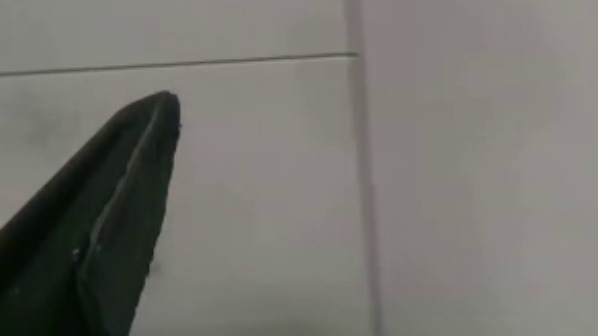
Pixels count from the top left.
Operator: From the camera's viewpoint, is point column 54, row 242 closer in than point column 426, row 134?
Options: Yes | No
Robot: Yes
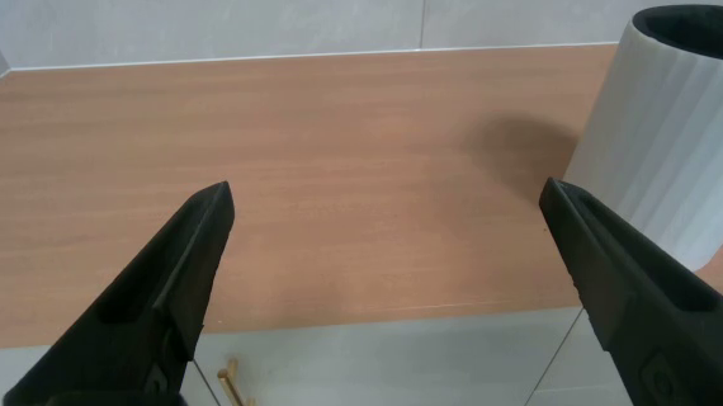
Operator: From the camera's viewpoint, is point column 674, row 80 closer in than point column 461, row 32?
Options: No | Yes
Robot: Yes
